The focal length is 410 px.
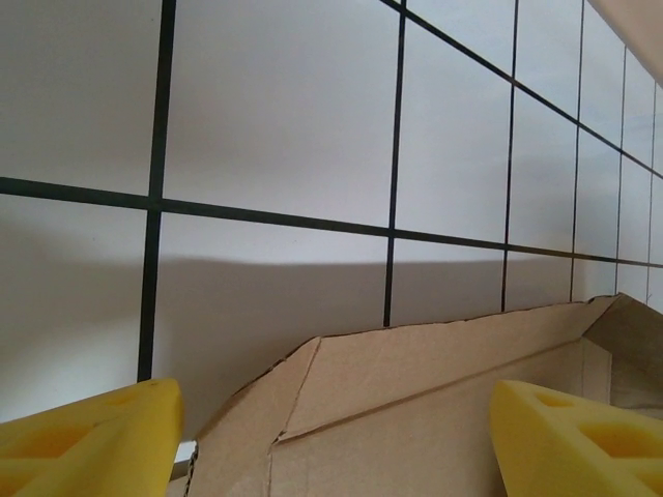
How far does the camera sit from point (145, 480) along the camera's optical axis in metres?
0.077

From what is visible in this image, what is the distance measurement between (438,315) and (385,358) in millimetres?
47

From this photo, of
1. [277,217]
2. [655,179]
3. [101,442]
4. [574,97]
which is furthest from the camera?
[655,179]

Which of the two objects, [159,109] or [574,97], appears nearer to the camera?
[159,109]

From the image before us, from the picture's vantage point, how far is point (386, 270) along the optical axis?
0.586 feet

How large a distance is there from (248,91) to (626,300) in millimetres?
298

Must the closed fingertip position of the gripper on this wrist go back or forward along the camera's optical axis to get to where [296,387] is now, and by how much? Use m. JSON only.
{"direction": "forward", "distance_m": 0.049}

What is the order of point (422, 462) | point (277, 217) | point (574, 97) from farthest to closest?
point (574, 97)
point (422, 462)
point (277, 217)

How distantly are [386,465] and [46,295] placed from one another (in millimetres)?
150

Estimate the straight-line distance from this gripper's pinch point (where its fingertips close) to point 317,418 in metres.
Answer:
0.067

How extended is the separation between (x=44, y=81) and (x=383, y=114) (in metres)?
0.122

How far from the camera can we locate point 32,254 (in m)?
0.100

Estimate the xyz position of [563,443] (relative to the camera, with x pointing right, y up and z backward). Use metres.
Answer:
(0.038, -0.032, -0.067)

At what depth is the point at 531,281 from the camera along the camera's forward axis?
264 mm

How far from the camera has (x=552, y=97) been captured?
279 mm

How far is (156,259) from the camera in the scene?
118 millimetres

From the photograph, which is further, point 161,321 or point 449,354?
point 449,354

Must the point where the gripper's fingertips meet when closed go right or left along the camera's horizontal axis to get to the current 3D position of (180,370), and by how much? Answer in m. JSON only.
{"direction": "left", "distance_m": 0.046}

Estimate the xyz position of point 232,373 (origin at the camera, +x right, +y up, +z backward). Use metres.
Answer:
(-0.032, -0.040, -0.134)

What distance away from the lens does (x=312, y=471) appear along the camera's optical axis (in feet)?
0.507

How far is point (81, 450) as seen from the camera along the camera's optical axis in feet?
0.204

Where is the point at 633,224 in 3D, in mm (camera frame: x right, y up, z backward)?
(297, 26, -396)

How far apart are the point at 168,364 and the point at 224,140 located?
7.1 centimetres

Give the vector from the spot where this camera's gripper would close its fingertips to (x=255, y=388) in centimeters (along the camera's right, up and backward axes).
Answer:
(-2.5, -0.9, -3.5)

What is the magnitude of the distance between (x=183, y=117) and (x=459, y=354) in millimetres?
165

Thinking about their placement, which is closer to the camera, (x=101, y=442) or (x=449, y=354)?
(x=101, y=442)

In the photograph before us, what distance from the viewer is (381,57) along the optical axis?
174 mm
